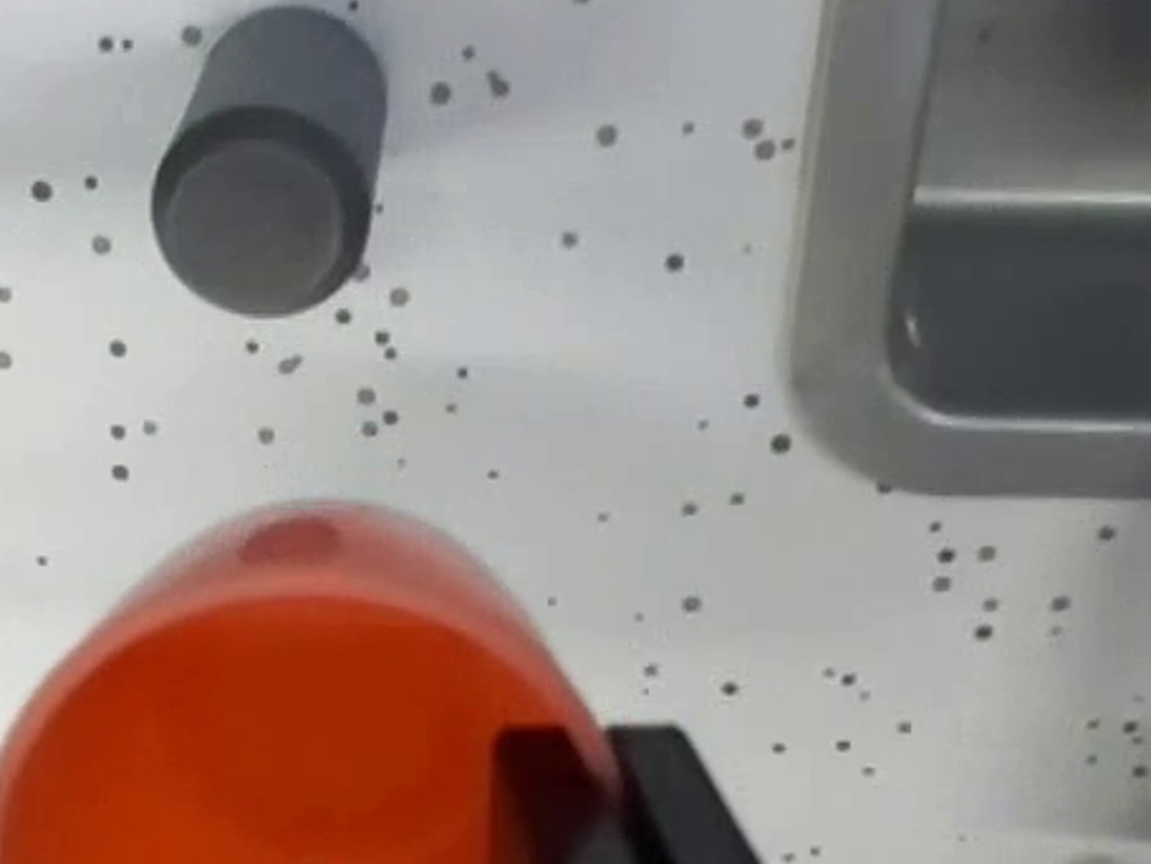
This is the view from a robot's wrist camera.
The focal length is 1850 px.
Give me the range from the camera to the dark grey cylinder at 276,150. Use cm.
Answer: The range from the camera to the dark grey cylinder at 276,150 is 22.3 cm.
the dark grey cylinder at 276,150, width
Use cm.
Answer: Side to side, the width of the dark grey cylinder at 276,150 is about 2.5 cm.
